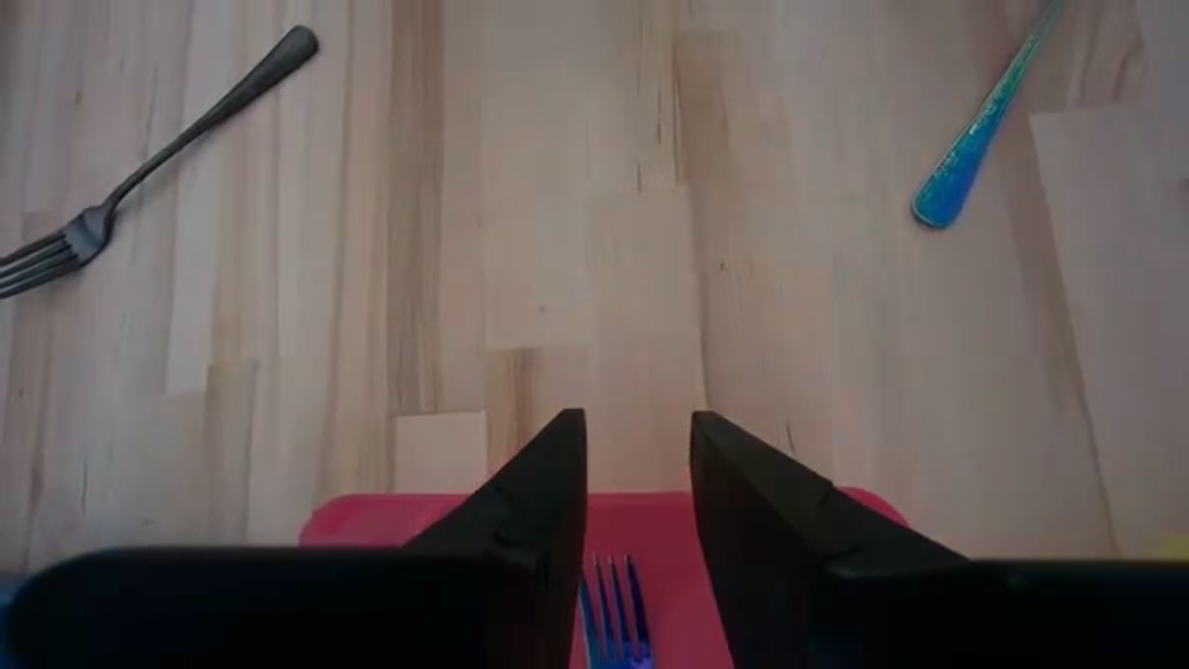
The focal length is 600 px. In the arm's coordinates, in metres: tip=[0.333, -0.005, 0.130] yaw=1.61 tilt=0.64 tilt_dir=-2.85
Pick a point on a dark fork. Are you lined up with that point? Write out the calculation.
Dark fork: pixel (51, 257)
Where the gripper would land if lowered straight down: (689, 476)
Gap right in the picture ~ -0.318 m
Gap up in the picture ~ 0.113 m
Picture right, in the arm's axes = (cos(yaw), sin(yaw)) = (cos(1.61), sin(1.61)) = (-0.039, 0.999)
Picture up, in the arm's axes = (-sin(yaw), cos(yaw)) = (-0.999, -0.039)
Move = gap right * picture right + gap up * picture up = -0.318 * (-0.039, 0.999) + 0.113 * (-0.999, -0.039) = (-0.100, -0.322) m
Goal = tip + move = (0.333, -0.005) + (-0.100, -0.322) = (0.233, -0.327) m
Distance to move = sqrt((-0.100)**2 + (-0.322)**2) = 0.337 m
Lined up (within 0.02 m)? 0.337 >= 0.02, so no
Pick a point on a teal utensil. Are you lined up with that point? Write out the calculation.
Teal utensil: pixel (939, 201)
Where the gripper would land if lowered straight down: (689, 476)
Gap right in the picture ~ 0.106 m
Gap up in the picture ~ 0.107 m
Picture right, in the arm's axes = (cos(yaw), sin(yaw)) = (cos(1.61), sin(1.61)) = (-0.039, 0.999)
Picture up, in the arm's axes = (-sin(yaw), cos(yaw)) = (-0.999, -0.039)
Move = gap right * picture right + gap up * picture up = 0.106 * (-0.039, 0.999) + 0.107 * (-0.999, -0.039) = (-0.111, 0.102) m
Goal = tip + move = (0.333, -0.005) + (-0.111, 0.102) = (0.222, 0.097) m
Distance to move = sqrt((-0.111)**2 + 0.102**2) = 0.151 m
Lined up (within 0.02 m)? 0.151 >= 0.02, so no
